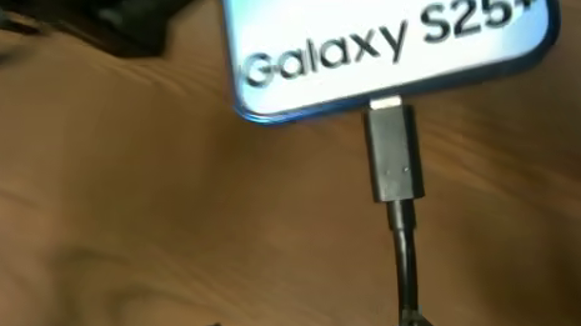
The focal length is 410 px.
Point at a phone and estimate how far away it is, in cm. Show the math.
Location: (336, 46)
Opposite edges: (229, 54), (544, 54)
Apparent size = 544 - 229 = 315 px
Real size: about 7.1 cm
Depth = focal length * real size / apparent size = 410 * 7.1 / 315 = 9.2 cm
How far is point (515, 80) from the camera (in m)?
0.351
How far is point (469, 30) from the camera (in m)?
0.087
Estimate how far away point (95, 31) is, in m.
0.127
